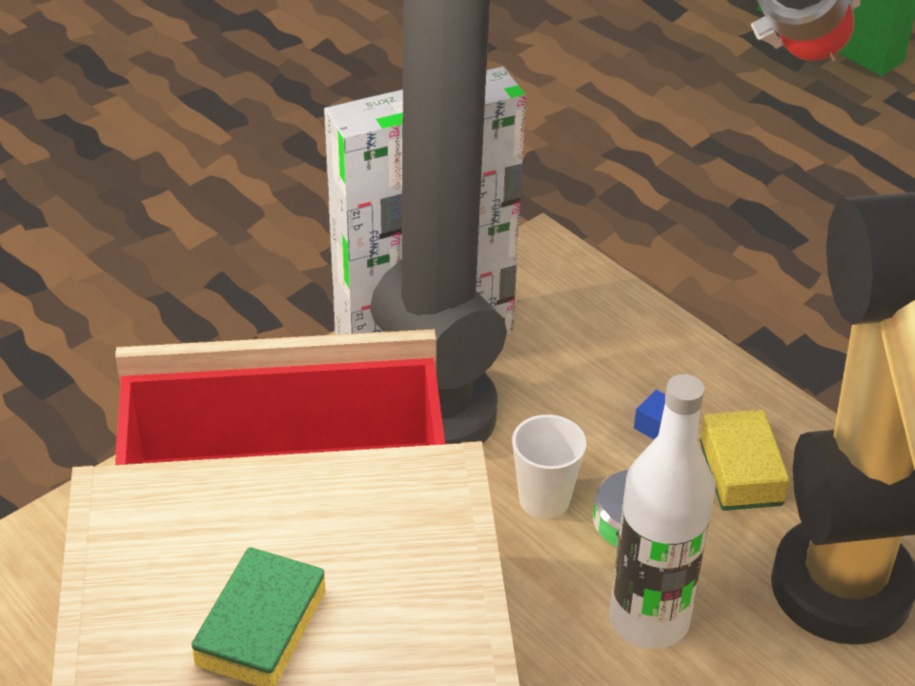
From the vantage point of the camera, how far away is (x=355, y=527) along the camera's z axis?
1.211 metres

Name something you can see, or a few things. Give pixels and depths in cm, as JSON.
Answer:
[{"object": "bottle", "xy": [663, 527], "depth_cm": 138.1}, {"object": "sponge", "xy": [259, 617], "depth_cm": 111.7}]

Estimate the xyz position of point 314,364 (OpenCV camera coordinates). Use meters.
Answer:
(-0.123, 0.018, 1.395)

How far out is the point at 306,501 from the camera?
1229 mm

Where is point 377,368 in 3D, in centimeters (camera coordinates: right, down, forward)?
(-6.8, 2.2, 139.4)

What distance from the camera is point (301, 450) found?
1454mm

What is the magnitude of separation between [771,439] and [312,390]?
502 millimetres

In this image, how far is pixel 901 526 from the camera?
4.636 feet

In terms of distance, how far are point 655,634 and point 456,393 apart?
322 millimetres

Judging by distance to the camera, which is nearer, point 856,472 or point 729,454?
point 856,472

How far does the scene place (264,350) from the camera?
1.378 meters

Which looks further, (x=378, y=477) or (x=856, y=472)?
(x=856, y=472)

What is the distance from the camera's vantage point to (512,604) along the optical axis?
5.025 ft

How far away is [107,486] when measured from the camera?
123.7cm

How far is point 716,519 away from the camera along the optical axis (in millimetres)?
1612

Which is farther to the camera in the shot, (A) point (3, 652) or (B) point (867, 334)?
(A) point (3, 652)

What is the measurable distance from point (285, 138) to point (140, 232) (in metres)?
0.400

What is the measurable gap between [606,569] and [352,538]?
0.430 m
